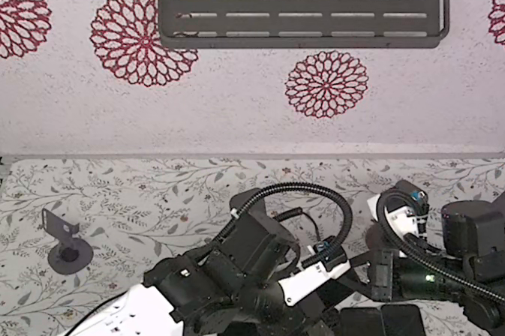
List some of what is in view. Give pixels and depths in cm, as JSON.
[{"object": "far left grey stand", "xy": [72, 254], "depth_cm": 106.4}]
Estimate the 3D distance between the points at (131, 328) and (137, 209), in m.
0.663
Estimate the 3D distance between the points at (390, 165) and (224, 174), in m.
0.369
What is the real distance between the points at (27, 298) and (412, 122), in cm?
87.6
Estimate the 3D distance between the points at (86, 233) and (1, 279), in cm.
17.8
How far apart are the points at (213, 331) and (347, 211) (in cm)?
19.1
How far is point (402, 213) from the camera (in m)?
0.713
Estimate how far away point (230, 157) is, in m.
1.249
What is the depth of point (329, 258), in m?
0.654
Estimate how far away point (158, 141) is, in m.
1.261
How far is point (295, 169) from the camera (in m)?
1.222
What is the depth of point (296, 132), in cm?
124.7
